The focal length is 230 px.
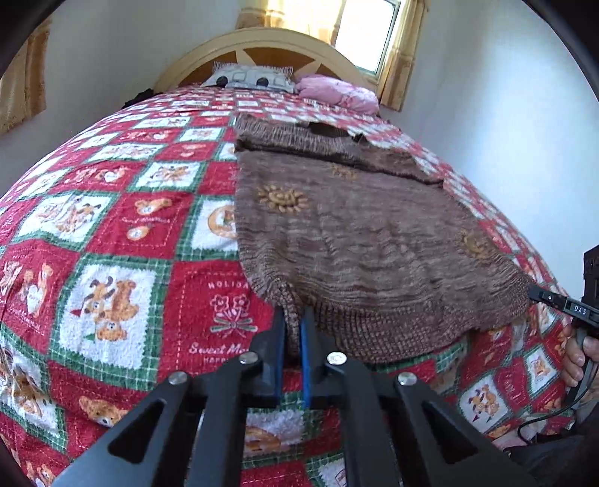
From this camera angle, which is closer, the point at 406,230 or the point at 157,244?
the point at 157,244

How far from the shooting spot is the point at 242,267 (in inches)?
6.36

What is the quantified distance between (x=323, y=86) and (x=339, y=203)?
1.409 meters

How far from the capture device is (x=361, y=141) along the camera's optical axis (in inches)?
19.50

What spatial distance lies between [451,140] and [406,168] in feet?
6.174

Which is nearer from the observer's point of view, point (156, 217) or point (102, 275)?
point (102, 275)

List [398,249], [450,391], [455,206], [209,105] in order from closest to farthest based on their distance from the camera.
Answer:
[450,391], [398,249], [455,206], [209,105]

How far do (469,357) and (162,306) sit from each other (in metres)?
0.250

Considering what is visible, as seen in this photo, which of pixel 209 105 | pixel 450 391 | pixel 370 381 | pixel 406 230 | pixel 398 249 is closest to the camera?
pixel 370 381

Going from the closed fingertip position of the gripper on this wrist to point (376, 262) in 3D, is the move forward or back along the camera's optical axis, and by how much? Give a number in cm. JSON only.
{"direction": "forward", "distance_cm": 6.5}

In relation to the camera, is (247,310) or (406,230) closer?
(247,310)

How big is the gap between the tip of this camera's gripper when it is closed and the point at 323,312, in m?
0.025

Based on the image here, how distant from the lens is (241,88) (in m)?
1.142

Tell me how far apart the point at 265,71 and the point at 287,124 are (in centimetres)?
119.5

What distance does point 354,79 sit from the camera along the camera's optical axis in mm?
1416

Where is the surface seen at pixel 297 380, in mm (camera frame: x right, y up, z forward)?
(2, -71, 116)

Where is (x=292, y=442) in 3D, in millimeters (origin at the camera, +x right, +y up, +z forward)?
(0, -110, 101)

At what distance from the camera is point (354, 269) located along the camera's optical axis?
0.180 meters

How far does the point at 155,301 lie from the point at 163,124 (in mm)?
477

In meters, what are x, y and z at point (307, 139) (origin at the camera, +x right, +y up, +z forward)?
(0.029, 0.234, 0.423)

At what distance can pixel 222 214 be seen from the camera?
20.4 centimetres

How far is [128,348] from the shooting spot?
0.104 m

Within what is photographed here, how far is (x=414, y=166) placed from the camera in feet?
1.543

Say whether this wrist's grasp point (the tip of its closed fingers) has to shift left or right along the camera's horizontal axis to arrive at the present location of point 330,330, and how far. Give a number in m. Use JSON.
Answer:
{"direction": "right", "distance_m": 0.024}

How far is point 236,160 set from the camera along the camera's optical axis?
30.0 centimetres

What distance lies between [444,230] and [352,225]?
157mm

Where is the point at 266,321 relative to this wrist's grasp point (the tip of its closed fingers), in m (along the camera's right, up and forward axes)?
(-0.016, -0.007, 0.008)
